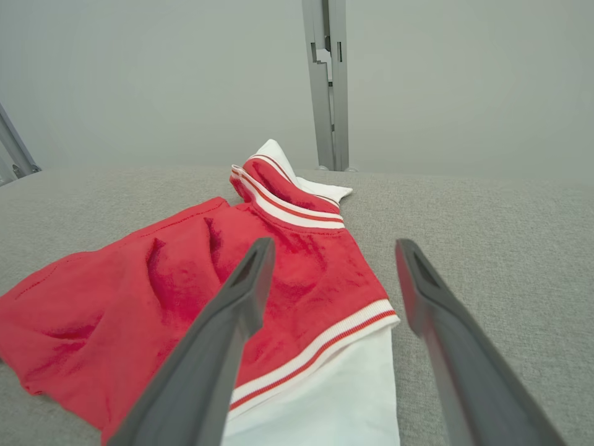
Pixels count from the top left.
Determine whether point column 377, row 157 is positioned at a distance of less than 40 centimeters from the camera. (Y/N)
N
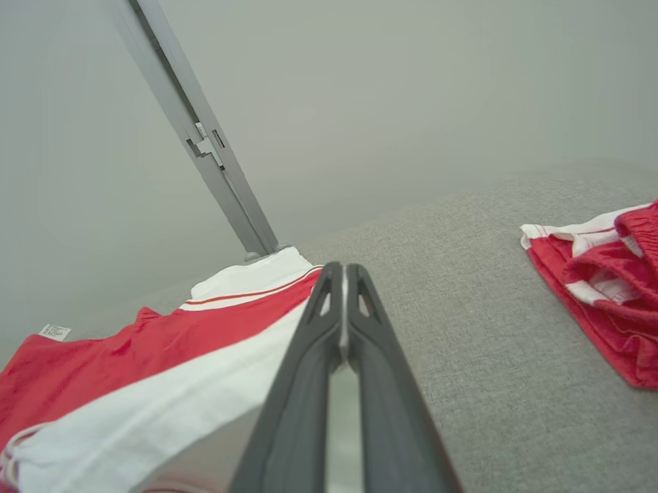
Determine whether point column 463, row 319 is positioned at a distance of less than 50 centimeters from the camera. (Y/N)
Y
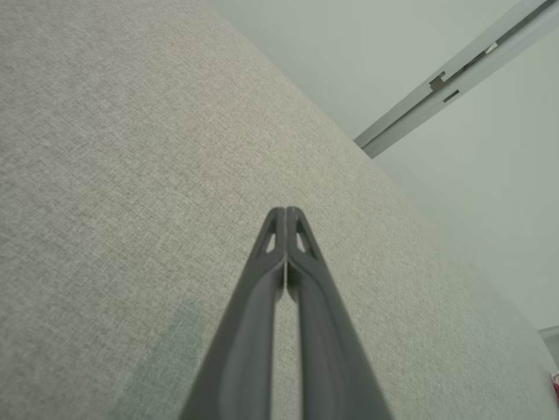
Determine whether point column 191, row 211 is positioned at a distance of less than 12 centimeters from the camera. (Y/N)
N
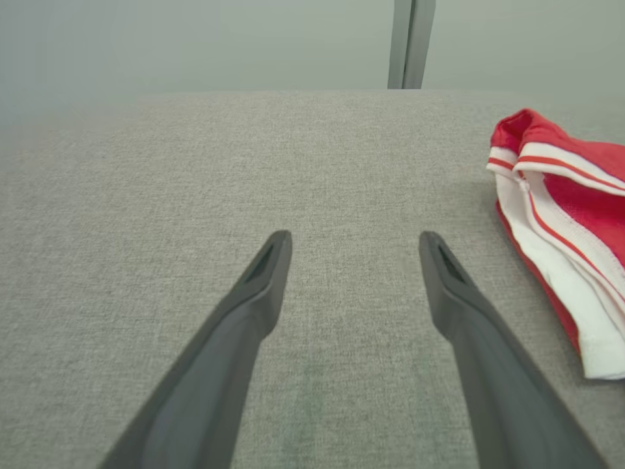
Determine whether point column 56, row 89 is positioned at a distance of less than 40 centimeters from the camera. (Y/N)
N
